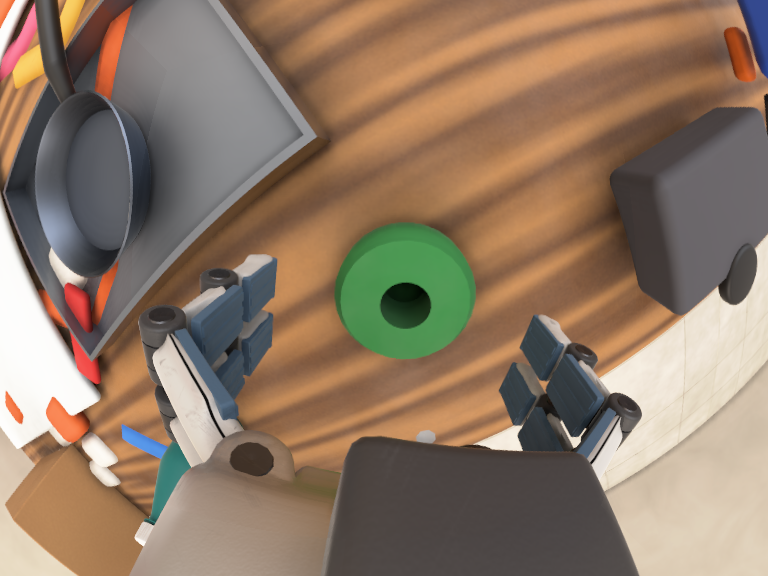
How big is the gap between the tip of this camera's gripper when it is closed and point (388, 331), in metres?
0.033

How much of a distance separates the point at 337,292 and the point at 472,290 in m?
0.076

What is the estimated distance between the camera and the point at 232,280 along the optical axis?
10.6 cm

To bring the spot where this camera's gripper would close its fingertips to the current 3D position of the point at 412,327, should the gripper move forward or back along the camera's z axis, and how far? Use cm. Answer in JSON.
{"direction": "forward", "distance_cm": 3.1}

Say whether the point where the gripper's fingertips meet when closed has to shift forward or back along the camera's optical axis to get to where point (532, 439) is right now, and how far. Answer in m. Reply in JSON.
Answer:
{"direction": "back", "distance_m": 0.034}

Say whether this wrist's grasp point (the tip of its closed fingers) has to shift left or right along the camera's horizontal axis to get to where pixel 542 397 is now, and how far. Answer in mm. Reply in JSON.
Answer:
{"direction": "right", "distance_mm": 63}

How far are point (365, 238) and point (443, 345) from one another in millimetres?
76

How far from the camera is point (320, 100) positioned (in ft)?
0.551

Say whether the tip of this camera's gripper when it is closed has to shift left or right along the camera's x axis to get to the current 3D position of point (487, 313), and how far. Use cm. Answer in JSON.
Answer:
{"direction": "right", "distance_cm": 6.5}

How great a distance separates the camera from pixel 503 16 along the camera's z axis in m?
0.140

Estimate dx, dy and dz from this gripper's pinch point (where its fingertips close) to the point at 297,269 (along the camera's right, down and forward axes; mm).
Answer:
(-65, -33, 61)

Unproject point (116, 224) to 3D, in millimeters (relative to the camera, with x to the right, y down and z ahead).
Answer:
(-213, -50, 190)

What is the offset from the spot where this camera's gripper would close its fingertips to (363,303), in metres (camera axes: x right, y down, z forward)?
(-0.018, -0.012, 0.027)

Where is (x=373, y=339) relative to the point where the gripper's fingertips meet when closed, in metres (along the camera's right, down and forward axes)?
(-0.013, 0.009, 0.036)

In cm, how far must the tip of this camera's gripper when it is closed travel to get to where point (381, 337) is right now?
3.6

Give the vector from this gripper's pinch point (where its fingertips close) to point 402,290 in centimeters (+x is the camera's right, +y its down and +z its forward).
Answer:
(0.5, -1.9, 6.1)

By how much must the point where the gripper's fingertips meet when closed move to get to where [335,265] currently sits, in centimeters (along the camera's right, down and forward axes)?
(-3.9, -3.5, 5.9)

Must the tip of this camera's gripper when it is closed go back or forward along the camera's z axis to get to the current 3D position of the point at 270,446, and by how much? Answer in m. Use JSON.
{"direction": "back", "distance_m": 0.098}

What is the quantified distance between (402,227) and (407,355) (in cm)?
7.5

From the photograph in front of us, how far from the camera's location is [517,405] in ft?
0.440
